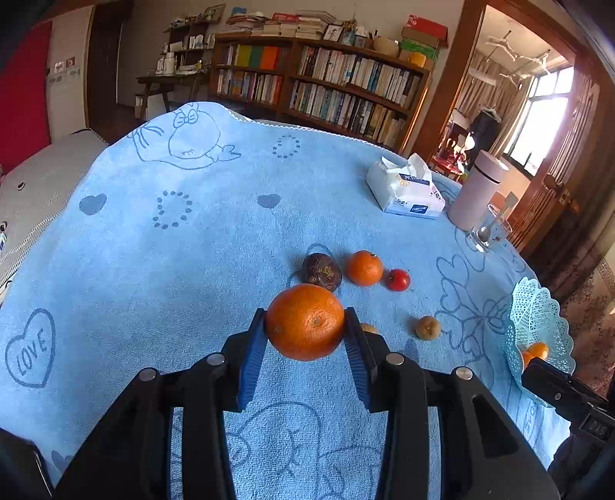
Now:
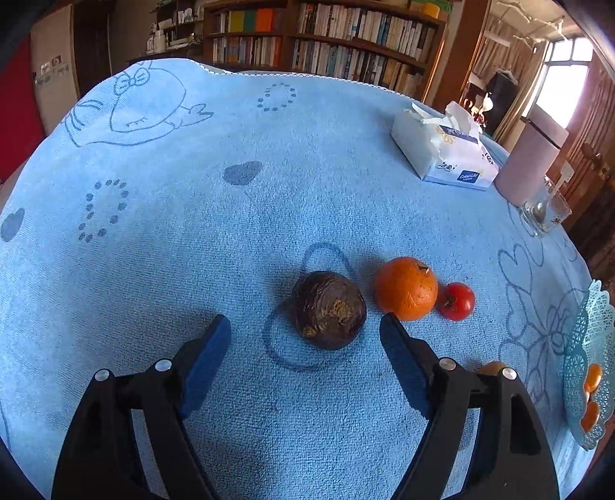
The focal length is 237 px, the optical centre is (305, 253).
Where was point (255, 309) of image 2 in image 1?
[282, 273]
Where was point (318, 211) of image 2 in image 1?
[316, 226]
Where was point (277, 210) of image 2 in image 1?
[292, 224]
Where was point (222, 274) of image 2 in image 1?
[262, 255]
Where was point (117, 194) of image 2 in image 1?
[183, 202]
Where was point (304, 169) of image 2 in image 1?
[306, 202]
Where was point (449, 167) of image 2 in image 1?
[402, 203]
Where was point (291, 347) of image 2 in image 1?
hidden
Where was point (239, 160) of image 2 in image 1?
[265, 192]
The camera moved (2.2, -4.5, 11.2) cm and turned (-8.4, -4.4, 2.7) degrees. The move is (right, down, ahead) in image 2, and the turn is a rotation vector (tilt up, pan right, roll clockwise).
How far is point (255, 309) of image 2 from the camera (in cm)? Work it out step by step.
In image 1: (282, 273)
Lens distortion: small
Corrected for the turn = (282, 273) rotated by (8.4, 4.4, -2.7) degrees = (300, 239)
Parallax in y = 239 - 309 = -70 px
Pixels from centre = 239 - 253 = -14 px
Depth = (focal length * move down - pixels from centre * move ahead) / parallax = (237 * (-4.5) - (-14) * 11.2) / (-70) = (-1066.5 - (-156.8)) / (-70) = -909.7 / (-70) = 13.0 cm
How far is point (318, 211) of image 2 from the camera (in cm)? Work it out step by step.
In image 1: (316, 226)
Lens distortion: small
Corrected for the turn = (316, 226) rotated by (8.4, 4.4, -2.7) degrees = (333, 189)
Parallax in y = 189 - 211 = -22 px
Pixels from centre = 189 - 253 = -64 px
Depth = (focal length * move down - pixels from centre * move ahead) / parallax = (237 * (-4.5) - (-64) * 11.2) / (-22) = (-1066.5 - (-716.8)) / (-22) = -349.7 / (-22) = 15.9 cm
